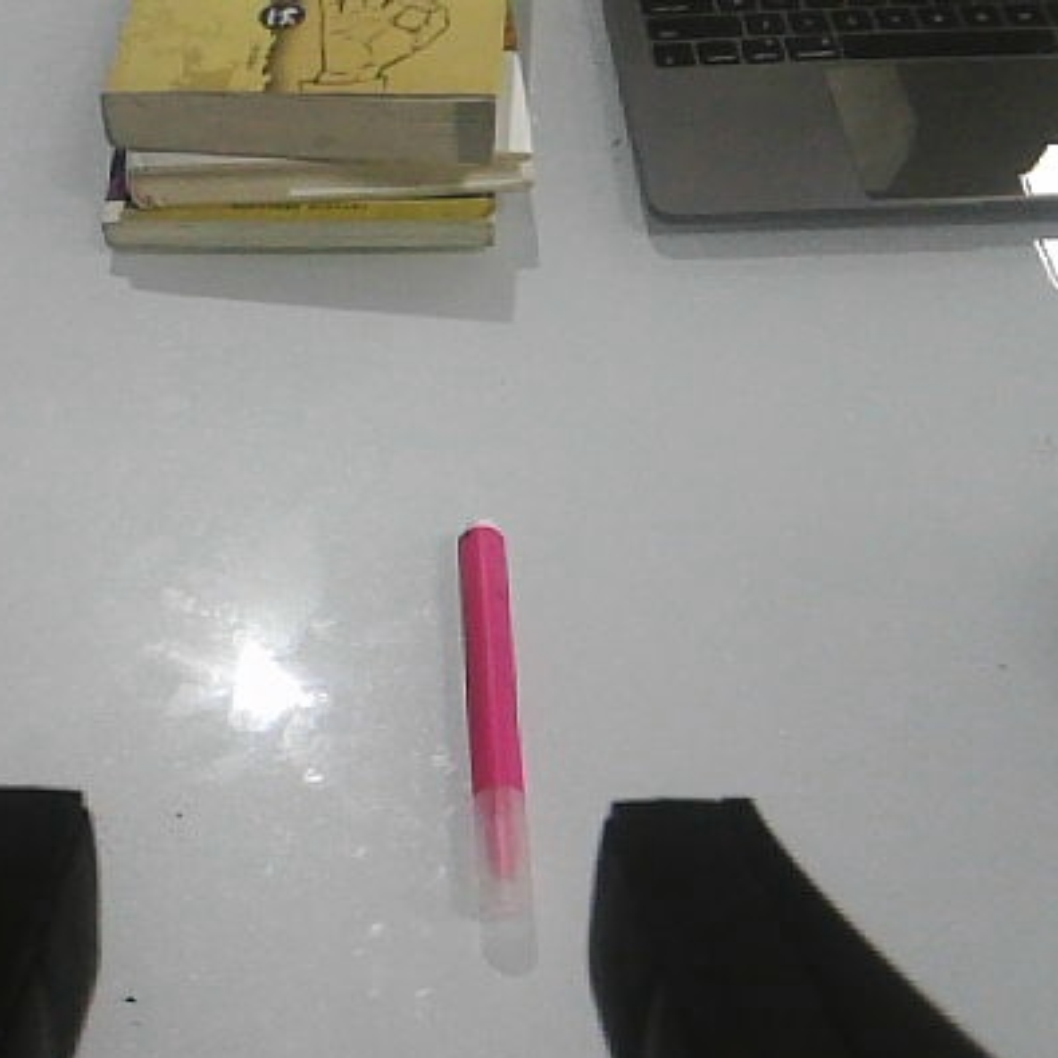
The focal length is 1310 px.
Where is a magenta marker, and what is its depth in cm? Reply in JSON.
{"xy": [491, 657], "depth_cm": 40.1}
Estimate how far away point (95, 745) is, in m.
0.403
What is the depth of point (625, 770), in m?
0.396
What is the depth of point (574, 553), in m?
0.440
